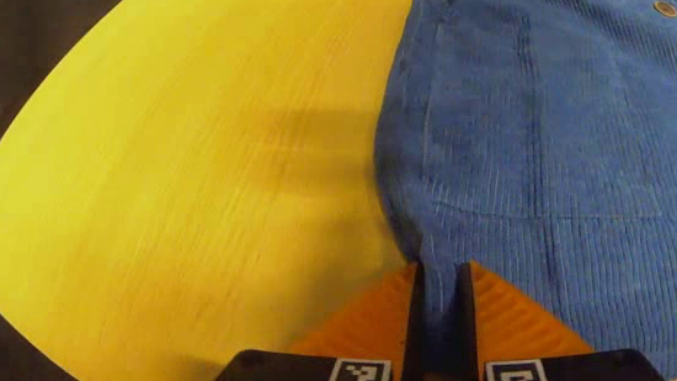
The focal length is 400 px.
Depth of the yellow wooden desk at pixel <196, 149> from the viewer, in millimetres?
228

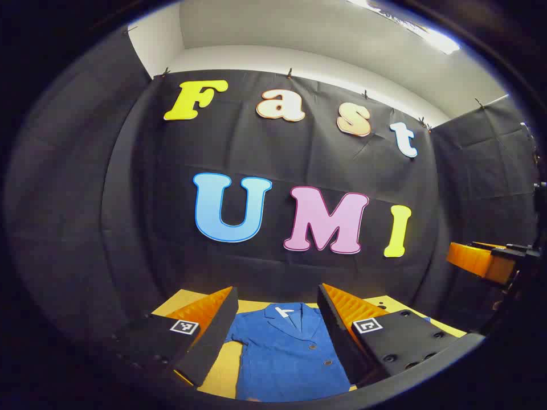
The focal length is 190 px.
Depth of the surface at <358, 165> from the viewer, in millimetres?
777

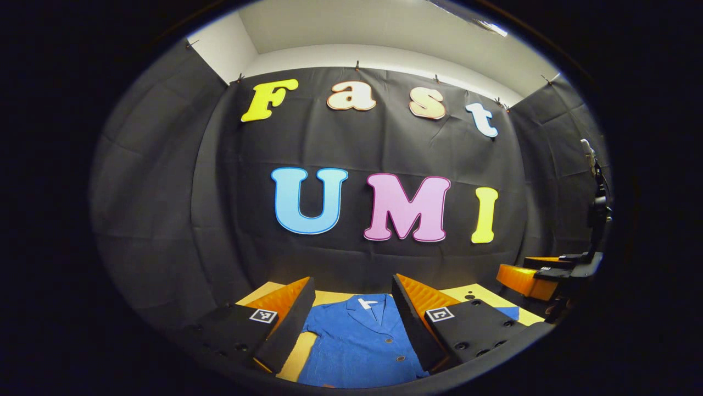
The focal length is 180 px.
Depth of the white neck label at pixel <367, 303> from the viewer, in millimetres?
647

